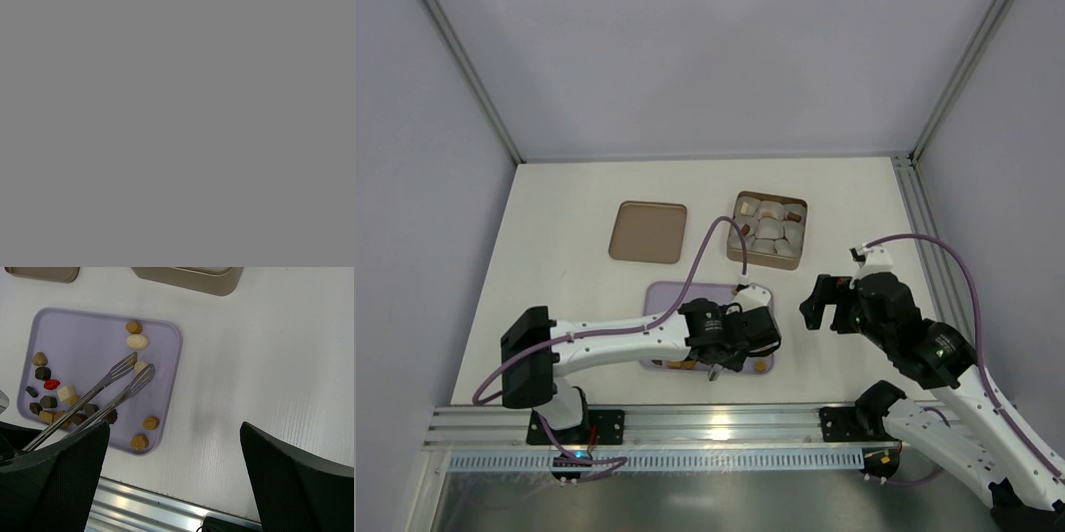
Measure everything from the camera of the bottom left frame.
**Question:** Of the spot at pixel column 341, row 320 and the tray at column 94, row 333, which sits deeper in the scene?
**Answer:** tray at column 94, row 333

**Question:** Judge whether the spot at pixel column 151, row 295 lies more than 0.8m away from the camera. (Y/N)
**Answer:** N

